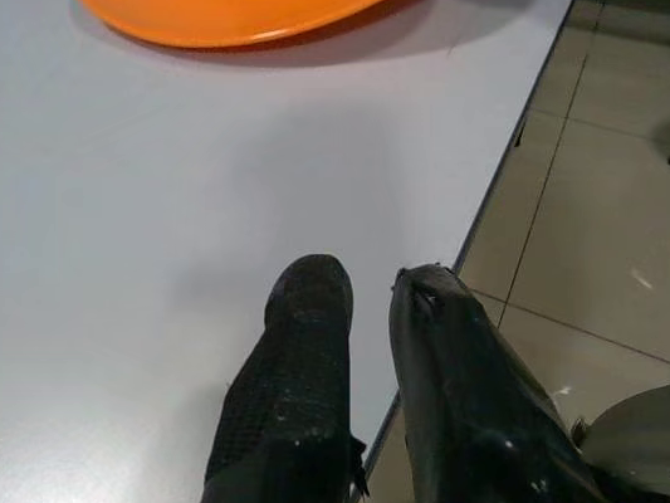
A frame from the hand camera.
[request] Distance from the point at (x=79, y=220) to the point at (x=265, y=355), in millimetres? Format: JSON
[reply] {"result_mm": 142}
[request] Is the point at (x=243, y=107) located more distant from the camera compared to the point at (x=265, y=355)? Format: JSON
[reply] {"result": true}
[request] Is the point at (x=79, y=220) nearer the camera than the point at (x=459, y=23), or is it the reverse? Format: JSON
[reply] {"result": "point at (x=79, y=220)"}
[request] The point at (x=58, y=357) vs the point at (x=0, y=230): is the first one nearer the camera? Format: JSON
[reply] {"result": true}
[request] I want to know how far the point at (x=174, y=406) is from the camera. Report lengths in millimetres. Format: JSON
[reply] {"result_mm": 142}
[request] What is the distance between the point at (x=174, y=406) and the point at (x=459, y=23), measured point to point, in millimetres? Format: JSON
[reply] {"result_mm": 192}
